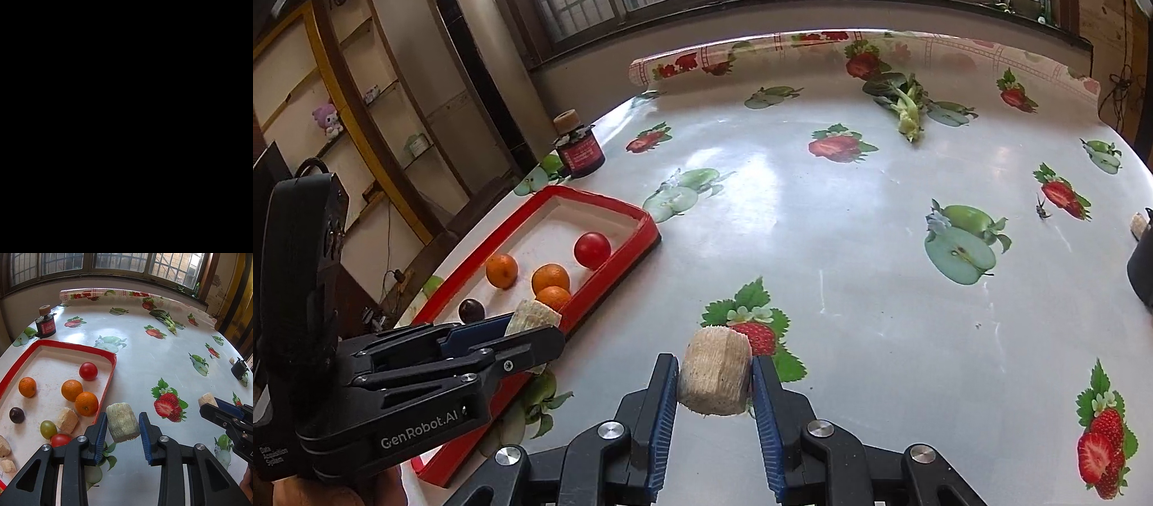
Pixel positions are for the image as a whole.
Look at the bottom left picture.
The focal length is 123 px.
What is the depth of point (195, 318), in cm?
53.8
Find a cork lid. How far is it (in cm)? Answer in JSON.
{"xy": [45, 310], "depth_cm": 23.4}
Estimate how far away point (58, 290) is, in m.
0.934
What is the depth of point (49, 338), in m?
0.293
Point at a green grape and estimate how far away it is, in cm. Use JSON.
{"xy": [48, 429], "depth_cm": 13.6}
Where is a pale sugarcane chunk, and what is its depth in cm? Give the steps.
Location: (123, 424)
Opposite edges: (108, 427), (135, 416)
Size in pixels = sqrt((135 - 108)**2 + (427 - 416)**2) = 29 px
Real size ~ 2.7 cm
Distance = focal length * real size / size in pixels = 123 * 2.7 / 29 = 11.5 cm
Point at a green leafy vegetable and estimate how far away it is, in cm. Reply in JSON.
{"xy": [165, 319], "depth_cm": 43.2}
